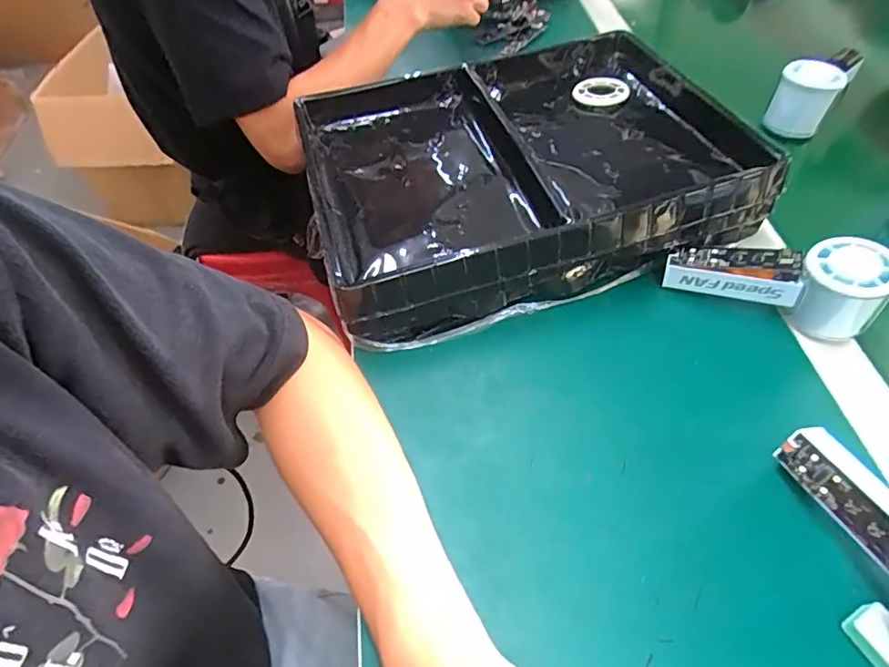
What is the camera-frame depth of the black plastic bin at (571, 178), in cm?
51.7
